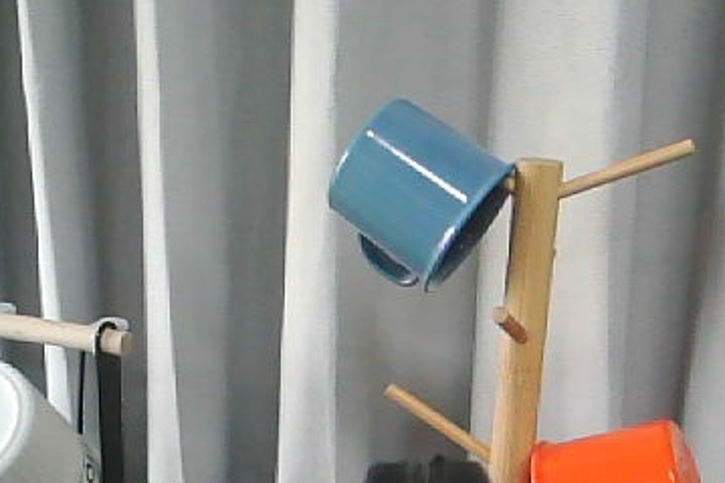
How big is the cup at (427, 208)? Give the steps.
True size ≈ 7.6 cm
Edge pixels: (344, 156), (478, 240)
Apparent size = √((478 - 344)² + (240 - 156)²) = 158 px
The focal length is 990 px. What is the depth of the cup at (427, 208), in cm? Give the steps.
Distance from the camera = focal length · true size / apparent size = 990 · 7.6 / 158 = 47.6 cm
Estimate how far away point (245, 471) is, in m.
0.75
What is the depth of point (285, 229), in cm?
68.3
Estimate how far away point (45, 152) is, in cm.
67.7
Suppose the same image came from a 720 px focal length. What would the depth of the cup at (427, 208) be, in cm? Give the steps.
Distance from the camera = focal length · true size / apparent size = 720 · 7.6 / 158 = 34.6 cm
